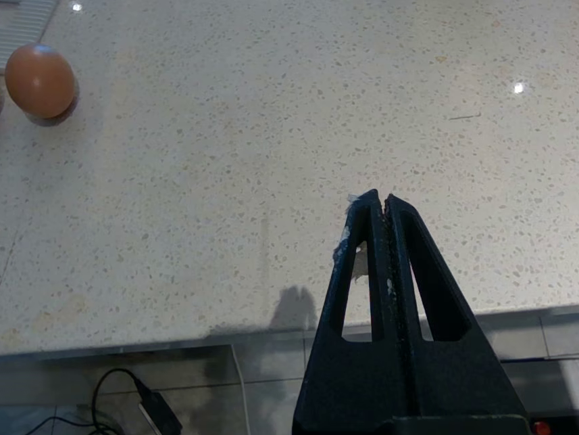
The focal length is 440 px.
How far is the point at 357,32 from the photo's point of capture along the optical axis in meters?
0.383

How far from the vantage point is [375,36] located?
37.9 cm

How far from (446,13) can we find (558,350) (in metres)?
0.977

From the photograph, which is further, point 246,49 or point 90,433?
point 90,433

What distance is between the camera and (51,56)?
37.2 cm

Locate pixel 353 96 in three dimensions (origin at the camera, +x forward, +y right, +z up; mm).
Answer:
(356, 53, 100)

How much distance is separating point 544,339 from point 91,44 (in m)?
1.128

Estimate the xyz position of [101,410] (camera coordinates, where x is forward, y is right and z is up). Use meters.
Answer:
(1.125, -0.464, -0.482)

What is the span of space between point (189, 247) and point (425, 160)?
18.8cm

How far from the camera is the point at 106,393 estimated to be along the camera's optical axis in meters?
1.140

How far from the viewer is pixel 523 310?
0.887 ft

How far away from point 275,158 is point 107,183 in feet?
0.436

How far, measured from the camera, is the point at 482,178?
31.1 cm

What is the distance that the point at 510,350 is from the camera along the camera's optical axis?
3.350 feet

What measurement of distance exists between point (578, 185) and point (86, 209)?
37.3 cm

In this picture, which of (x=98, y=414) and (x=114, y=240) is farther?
(x=98, y=414)

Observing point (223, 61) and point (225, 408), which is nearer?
point (223, 61)

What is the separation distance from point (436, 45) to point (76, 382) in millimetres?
1157

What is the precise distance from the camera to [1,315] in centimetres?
32.7

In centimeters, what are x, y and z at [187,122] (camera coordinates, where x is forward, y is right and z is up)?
(36.7, -8.2, 7.8)

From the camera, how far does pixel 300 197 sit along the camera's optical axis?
1.069ft
